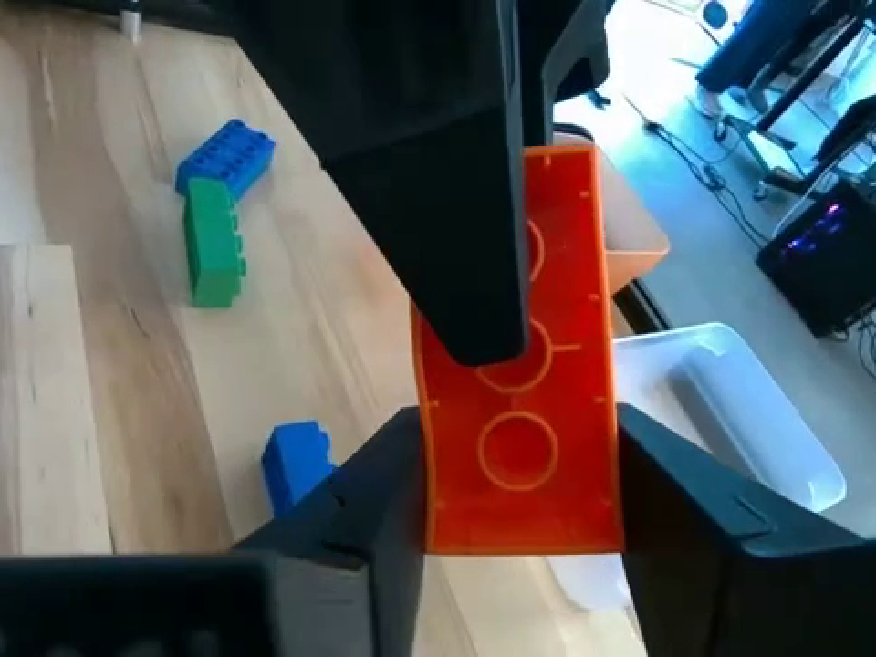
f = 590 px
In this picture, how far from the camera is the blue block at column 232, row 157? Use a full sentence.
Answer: Relative to the camera, the blue block at column 232, row 157 sits at a depth of 35.4 cm.
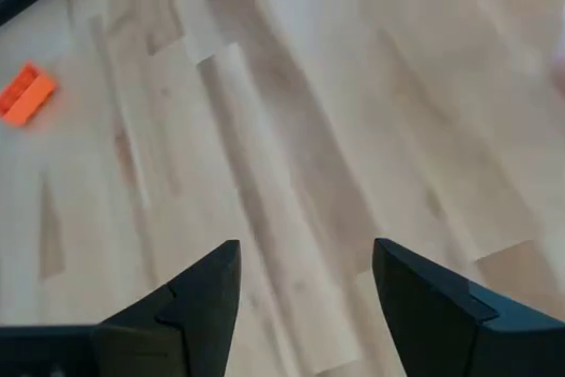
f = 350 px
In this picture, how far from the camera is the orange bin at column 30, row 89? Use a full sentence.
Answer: Relative to the camera, the orange bin at column 30, row 89 sits at a depth of 36.0 cm.
